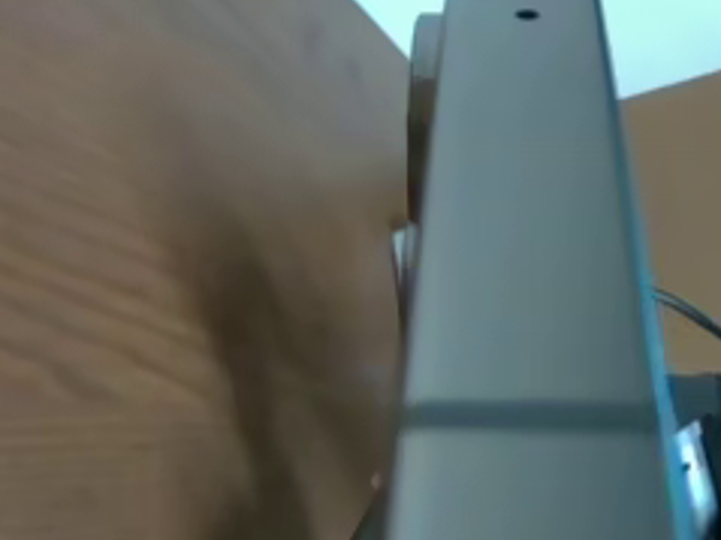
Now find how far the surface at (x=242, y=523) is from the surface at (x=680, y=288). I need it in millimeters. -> Approx. 747mm.
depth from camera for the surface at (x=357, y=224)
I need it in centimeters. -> Approx. 72.1cm.
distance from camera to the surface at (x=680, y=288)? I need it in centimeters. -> Approx. 108.5cm.
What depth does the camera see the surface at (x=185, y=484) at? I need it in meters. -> Approx. 0.434m.
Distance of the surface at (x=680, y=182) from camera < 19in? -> No.
